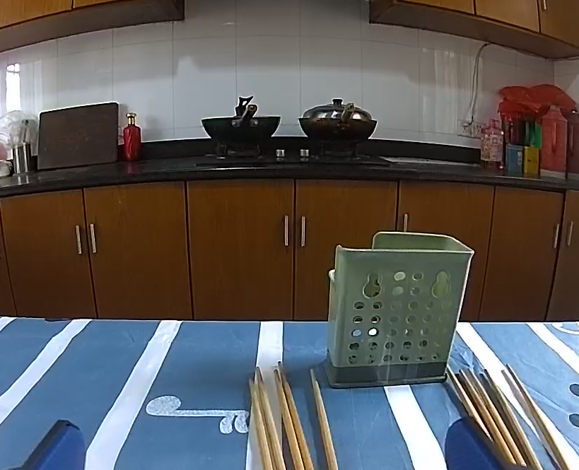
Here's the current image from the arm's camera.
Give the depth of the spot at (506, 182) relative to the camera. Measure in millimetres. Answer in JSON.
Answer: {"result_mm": 1585}
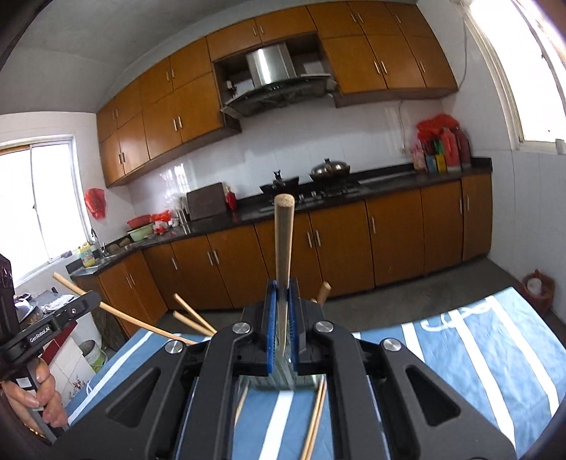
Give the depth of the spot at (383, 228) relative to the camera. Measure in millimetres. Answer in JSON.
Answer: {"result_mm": 1358}
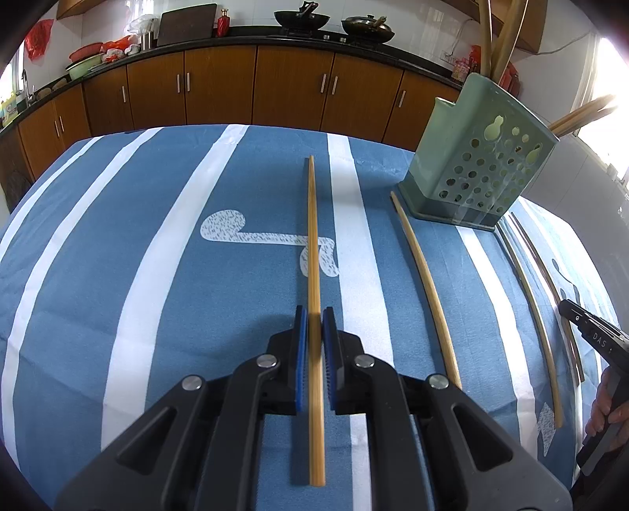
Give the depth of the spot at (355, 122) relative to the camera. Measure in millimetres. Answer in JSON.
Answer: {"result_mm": 1183}
